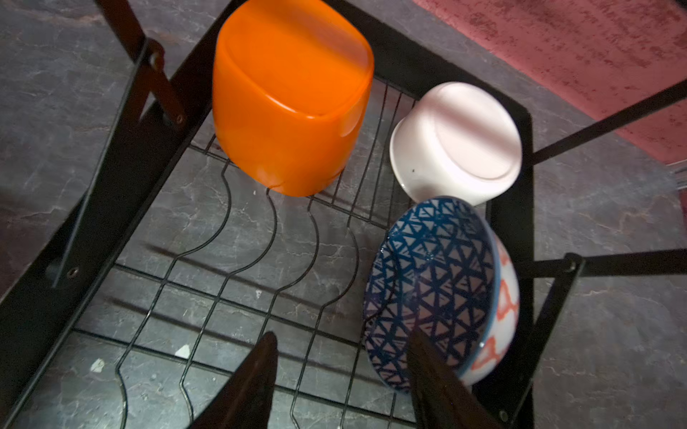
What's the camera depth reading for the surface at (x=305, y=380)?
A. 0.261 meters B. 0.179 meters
B
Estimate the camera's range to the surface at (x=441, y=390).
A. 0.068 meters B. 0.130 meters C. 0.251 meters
A
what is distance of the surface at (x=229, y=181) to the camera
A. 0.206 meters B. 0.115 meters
A
